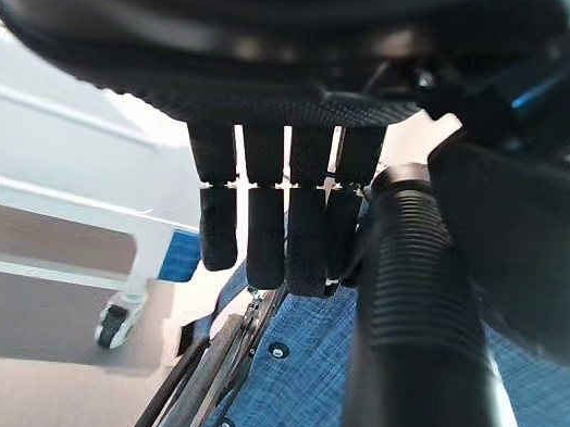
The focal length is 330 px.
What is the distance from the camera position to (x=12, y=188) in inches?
14.03

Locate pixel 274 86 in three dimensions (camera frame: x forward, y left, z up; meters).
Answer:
(0.062, 0.002, 0.023)

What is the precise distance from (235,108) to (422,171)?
53 millimetres

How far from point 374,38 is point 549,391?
15.2cm

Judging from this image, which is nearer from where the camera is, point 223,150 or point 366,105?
point 366,105

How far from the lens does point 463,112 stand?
0.198 feet

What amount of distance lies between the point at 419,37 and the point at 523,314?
5.4 cm

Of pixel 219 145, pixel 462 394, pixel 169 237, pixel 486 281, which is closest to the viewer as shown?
pixel 462 394

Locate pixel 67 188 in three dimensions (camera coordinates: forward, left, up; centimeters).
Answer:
(37.4, 23.5, 2.6)

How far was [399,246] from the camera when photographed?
0.07 m

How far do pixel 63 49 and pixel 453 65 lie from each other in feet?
0.21

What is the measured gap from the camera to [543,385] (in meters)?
0.12

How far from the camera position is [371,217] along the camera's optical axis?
8.6 cm

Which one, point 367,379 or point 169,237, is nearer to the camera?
point 367,379

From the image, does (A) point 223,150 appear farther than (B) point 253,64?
Yes

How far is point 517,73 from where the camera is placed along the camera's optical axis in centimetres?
5.5

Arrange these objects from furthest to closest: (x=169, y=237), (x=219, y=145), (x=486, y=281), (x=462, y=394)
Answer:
1. (x=169, y=237)
2. (x=219, y=145)
3. (x=486, y=281)
4. (x=462, y=394)

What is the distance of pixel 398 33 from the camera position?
54 mm

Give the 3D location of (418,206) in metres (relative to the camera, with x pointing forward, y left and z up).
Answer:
(0.077, -0.031, 0.002)

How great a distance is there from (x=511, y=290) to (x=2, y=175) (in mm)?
446

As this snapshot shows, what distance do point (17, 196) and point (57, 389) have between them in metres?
0.36

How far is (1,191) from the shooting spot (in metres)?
0.35

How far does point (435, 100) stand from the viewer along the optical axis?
2.43 inches
